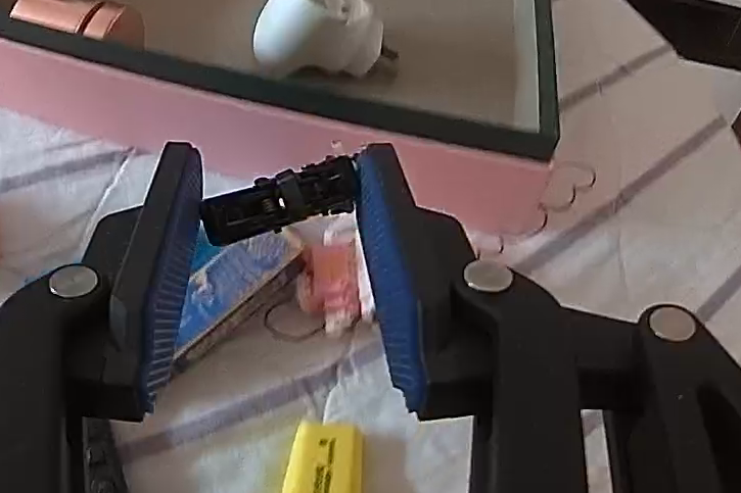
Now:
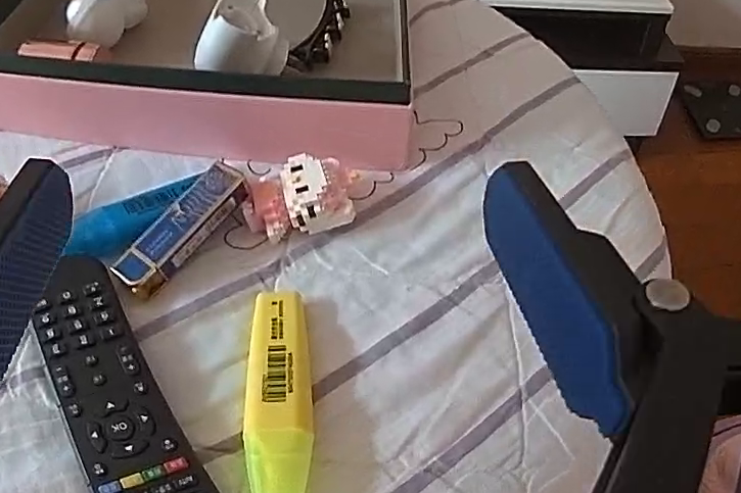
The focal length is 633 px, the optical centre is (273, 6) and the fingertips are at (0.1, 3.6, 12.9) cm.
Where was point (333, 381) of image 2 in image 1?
out of view
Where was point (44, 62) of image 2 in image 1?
[43, 31]
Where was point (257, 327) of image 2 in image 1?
[294, 474]
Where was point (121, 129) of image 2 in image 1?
[141, 130]
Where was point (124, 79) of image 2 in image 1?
[148, 68]
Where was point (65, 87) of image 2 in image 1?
[68, 68]
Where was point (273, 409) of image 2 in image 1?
out of view
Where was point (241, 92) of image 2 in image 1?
[312, 112]
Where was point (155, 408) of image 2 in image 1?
out of view
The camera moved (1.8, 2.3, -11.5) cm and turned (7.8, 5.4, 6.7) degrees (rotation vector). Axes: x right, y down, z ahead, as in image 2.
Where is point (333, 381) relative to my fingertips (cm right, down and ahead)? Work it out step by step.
Same point in image 1: out of view, so can't triangulate
Estimated depth ≈ 22.9 cm
Right of the camera ≈ 2.5 cm
Down from the camera ≈ 15.7 cm
From the fingertips = (right, down, depth) - fingertips = (2.5, 15.7, 22.9) - (0.1, 3.6, 12.9) = (2.4, 12.1, 10.0) cm
Is that point where the fingertips would close? no
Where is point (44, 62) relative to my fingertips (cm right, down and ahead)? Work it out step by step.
Same point in image 1: (43, 31)
Lens distortion: small
Corrected for the turn = (43, 31) rotated by (-7.8, -5.4, -6.7) degrees = (-22, 153)
Disparity in y = 153 - 62 = 91 px
Pixels from centre = 153 - 6 = 147 px
Depth = (focal length × move down - pixels from centre × move ahead) / disparity = (633 × 2.3 - 147 × (-11.5)) / 91 = (1455.9 - (-1690.5)) / 91 = 3146.4 / 91 = 34.6 cm
Right of the camera ≈ -13.2 cm
Down from the camera ≈ 3.3 cm
From the fingertips = (right, down, depth) - fingertips = (-13.2, 3.3, 34.6) - (0.1, 3.6, 12.9) = (-13.3, -0.3, 21.7) cm
Is that point where the fingertips would close? no
